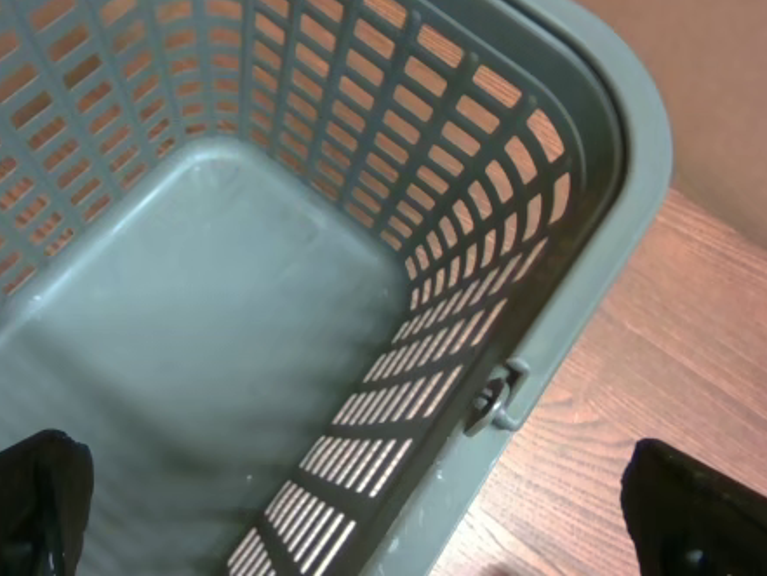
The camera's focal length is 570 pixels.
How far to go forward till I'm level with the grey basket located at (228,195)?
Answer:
37.1 centimeters.
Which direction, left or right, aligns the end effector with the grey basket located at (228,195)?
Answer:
Left.
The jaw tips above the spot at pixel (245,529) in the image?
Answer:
Yes.
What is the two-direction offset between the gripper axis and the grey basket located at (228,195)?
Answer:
10.1 centimeters to the left; 8.2 centimeters down.
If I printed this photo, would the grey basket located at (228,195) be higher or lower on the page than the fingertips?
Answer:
Higher.
